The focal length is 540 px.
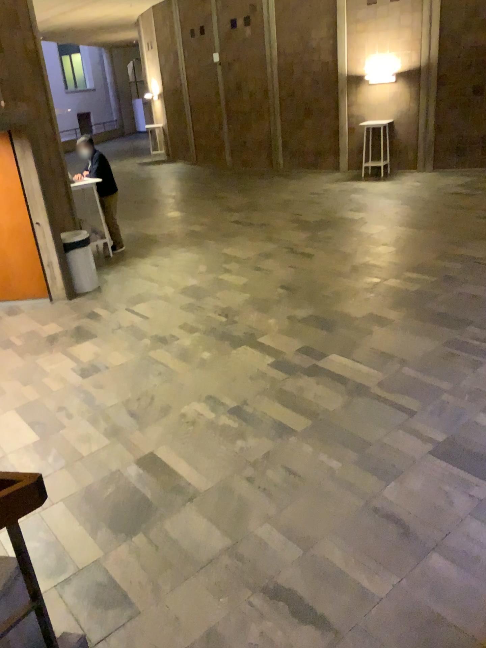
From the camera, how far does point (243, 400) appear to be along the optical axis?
423 cm

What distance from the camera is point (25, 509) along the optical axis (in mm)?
2000

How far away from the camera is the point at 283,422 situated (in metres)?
3.90

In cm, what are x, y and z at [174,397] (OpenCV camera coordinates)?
(-54, 65, 436)

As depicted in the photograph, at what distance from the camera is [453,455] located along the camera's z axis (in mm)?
3396

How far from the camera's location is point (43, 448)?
387 cm

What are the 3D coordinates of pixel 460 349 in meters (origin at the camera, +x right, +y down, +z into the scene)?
(1.88, 0.28, 4.62)

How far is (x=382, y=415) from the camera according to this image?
3.87 meters

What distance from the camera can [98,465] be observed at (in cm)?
363

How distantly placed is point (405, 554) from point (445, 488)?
0.56 m

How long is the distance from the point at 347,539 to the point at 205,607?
821 mm

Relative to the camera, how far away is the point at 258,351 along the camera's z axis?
4926 mm

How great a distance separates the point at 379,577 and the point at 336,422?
130 centimetres

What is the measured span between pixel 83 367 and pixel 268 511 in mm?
2499

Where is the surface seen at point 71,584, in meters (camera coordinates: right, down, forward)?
(-0.87, 1.37, 2.75)

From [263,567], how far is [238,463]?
85 cm

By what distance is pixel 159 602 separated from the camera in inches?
104

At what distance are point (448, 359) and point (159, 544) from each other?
280cm
